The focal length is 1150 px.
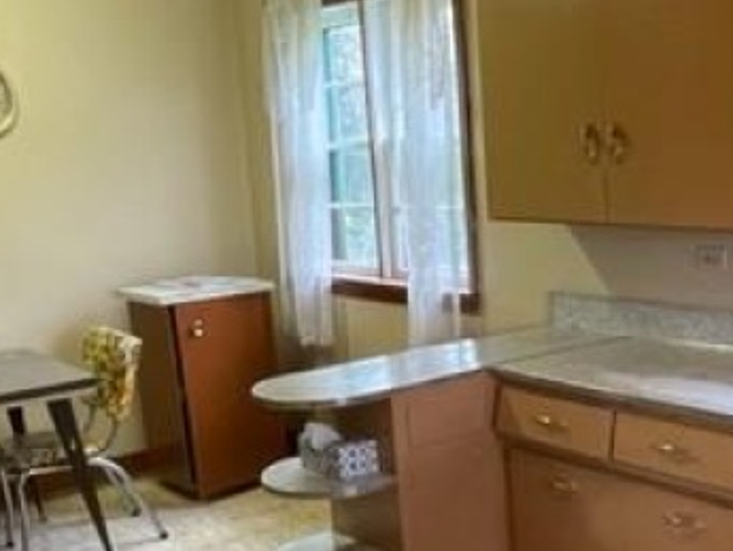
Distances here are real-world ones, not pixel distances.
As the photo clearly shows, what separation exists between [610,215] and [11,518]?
3.12 m

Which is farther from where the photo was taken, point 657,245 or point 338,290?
point 338,290

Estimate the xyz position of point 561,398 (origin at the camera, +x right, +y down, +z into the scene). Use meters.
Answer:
(0.55, 0.35, 3.20)

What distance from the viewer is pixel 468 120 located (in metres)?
4.43

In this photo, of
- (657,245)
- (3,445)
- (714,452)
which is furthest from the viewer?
(3,445)

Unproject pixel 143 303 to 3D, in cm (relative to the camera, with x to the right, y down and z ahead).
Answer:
(-100, 14, 553)

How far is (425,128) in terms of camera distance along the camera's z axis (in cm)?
453

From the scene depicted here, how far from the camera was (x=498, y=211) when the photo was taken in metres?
3.84

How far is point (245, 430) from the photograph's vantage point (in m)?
5.52

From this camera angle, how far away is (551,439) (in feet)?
10.6

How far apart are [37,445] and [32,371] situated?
32cm

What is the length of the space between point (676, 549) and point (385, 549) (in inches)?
36.7

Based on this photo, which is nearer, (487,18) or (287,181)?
(487,18)

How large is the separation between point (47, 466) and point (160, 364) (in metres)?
0.91

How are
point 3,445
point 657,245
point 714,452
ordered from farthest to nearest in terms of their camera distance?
point 3,445 > point 657,245 > point 714,452

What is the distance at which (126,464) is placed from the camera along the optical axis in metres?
5.92

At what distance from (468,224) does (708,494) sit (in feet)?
6.31

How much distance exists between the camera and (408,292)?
184 inches

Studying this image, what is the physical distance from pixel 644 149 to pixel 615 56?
11.4 inches

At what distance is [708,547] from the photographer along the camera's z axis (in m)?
2.78

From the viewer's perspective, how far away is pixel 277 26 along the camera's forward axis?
5.52m

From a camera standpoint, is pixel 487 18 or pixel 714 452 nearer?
pixel 714 452

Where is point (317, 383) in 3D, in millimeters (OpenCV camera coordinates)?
(-134, 314, 3370)
